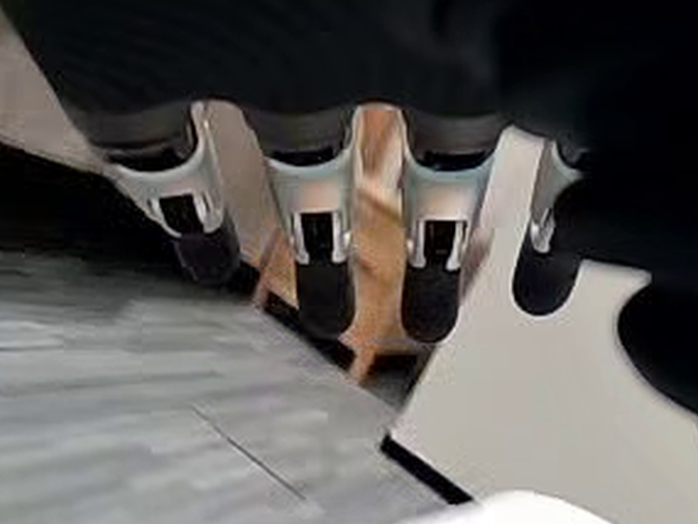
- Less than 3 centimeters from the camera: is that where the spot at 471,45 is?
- No
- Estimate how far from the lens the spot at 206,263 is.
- 16.5 centimeters
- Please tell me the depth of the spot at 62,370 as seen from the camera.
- 112.0 centimeters
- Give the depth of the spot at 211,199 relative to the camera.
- 15.3 centimeters
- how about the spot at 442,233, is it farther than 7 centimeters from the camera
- Yes
